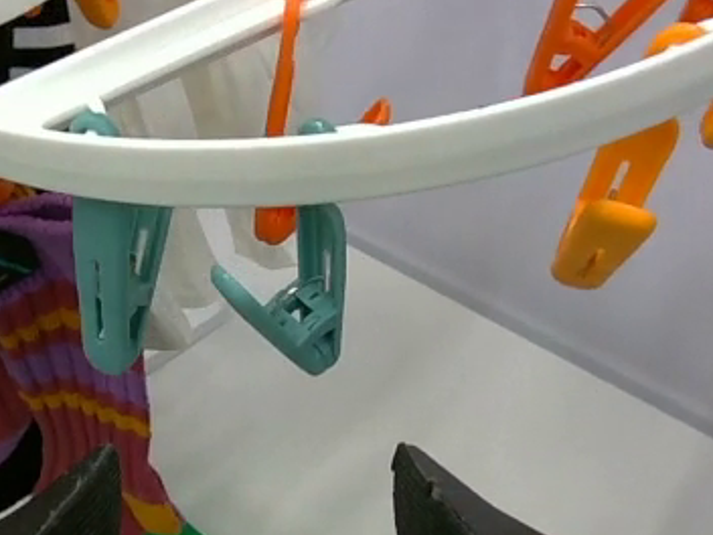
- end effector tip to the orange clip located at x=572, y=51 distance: 18.3 centimetres
